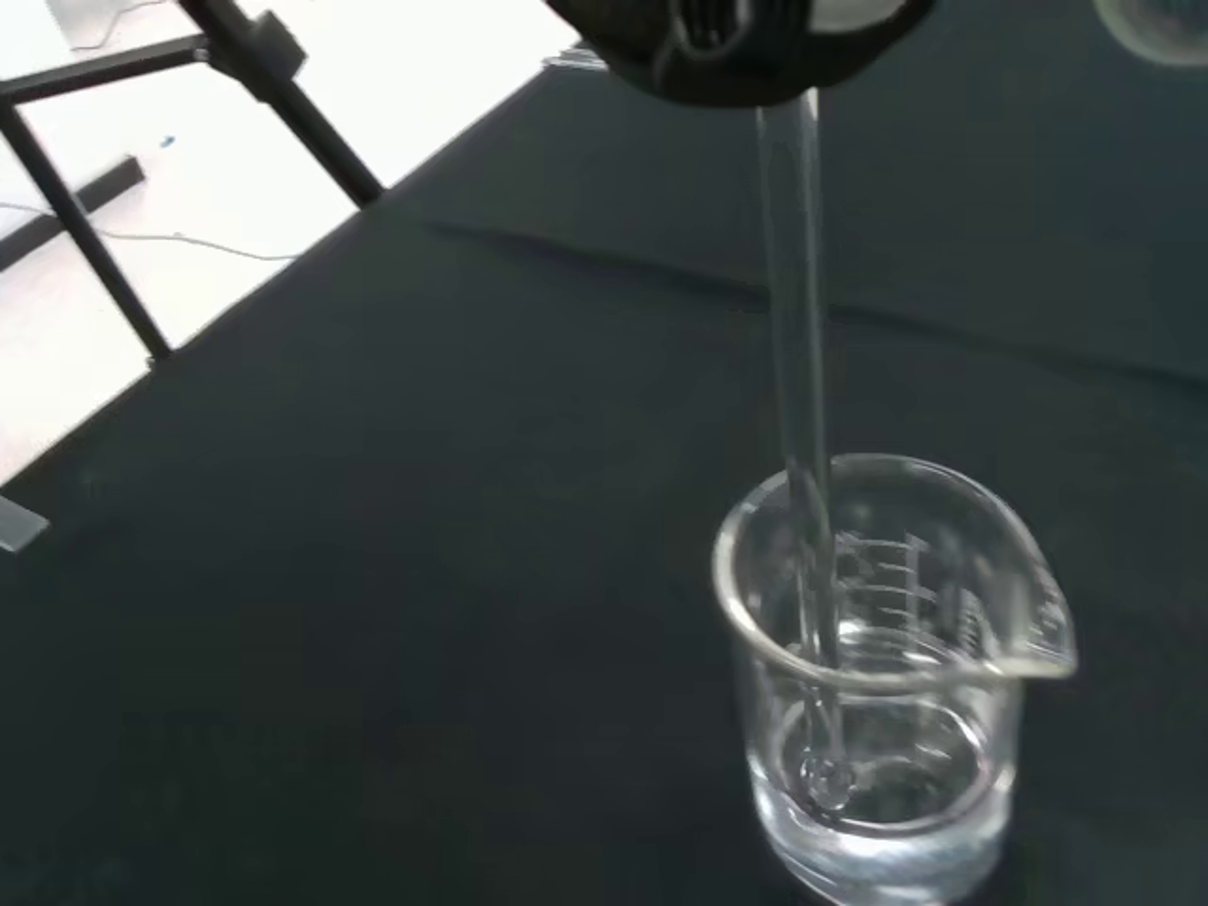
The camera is two hundred eighty-eight millimetres above the table.
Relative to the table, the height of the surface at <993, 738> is thirty-seven millimetres.
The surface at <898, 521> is eighty-one millimetres above the table.
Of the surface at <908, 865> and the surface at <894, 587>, the surface at <908, 865> is lower.
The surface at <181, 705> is zero millimetres above the table.
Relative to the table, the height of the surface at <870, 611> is fifty millimetres.
